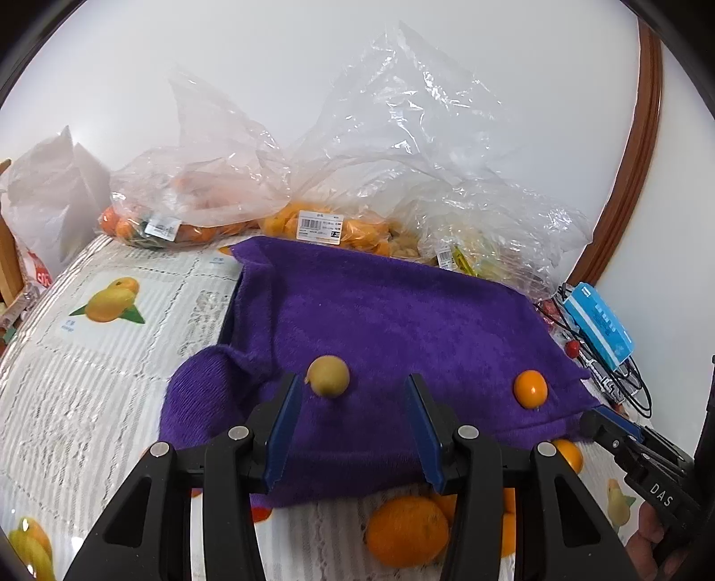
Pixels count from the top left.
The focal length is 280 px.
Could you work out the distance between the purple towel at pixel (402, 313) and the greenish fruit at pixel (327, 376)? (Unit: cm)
13.1 cm
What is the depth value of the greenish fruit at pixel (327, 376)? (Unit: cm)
16.0 cm
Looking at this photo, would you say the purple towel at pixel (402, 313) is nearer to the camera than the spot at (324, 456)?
no
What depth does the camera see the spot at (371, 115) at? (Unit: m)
0.168 m
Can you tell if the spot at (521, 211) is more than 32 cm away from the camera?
no
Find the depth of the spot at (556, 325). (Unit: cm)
33.3 cm
